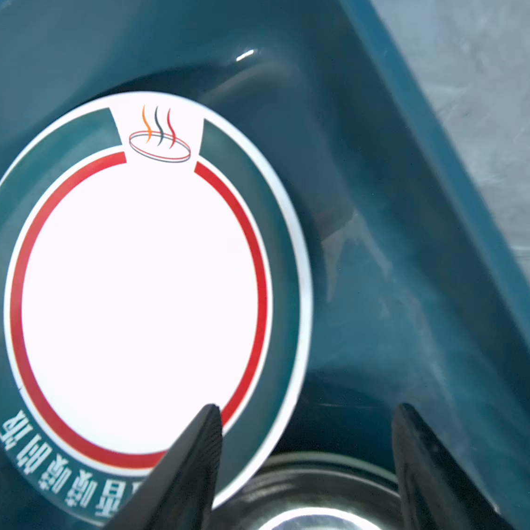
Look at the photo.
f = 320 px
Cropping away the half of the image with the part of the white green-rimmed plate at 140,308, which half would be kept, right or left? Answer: right
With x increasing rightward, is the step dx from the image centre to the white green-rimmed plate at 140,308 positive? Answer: no
